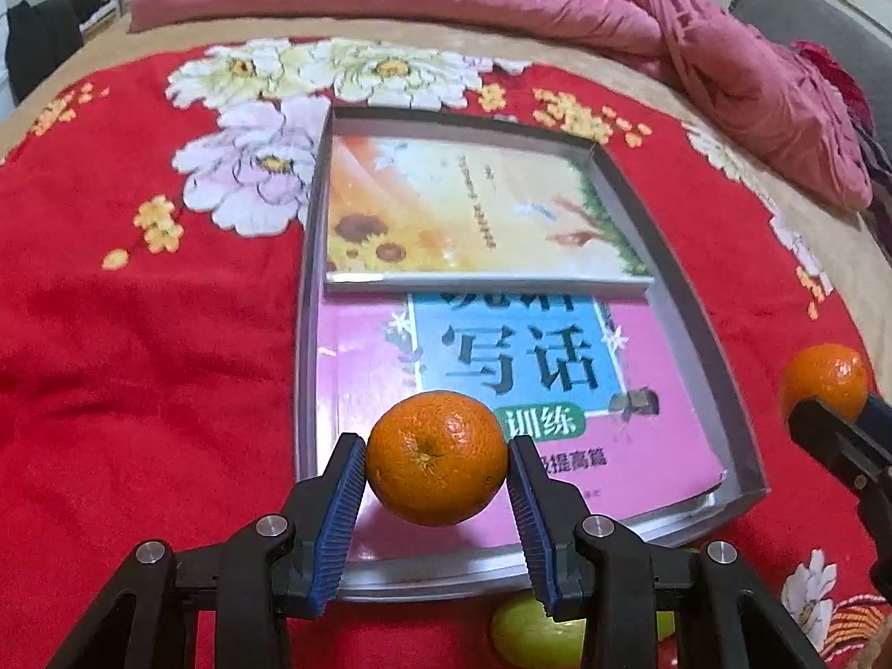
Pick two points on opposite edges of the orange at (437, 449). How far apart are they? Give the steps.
Physical size ≈ 3.9 cm
Opposite edges: (437, 390), (437, 526)
Size in pixels = 526 - 390 = 136 px
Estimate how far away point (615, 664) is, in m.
0.04
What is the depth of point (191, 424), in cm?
16.6
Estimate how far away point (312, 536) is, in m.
0.07
